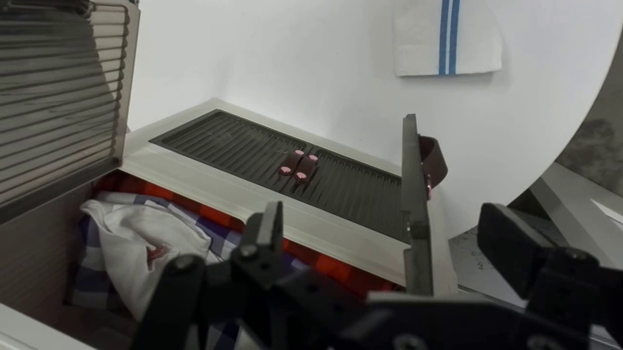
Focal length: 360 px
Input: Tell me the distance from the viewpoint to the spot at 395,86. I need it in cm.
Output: Around 63.2 centimeters.
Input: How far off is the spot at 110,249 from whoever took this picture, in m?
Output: Around 0.417 meters.
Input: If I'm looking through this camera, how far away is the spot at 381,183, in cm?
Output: Around 61.0 centimeters.
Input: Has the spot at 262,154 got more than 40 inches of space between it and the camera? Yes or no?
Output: No.
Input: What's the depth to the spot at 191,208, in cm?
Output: Around 46.0 centimeters.
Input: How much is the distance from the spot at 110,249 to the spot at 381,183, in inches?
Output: Around 16.1 inches.
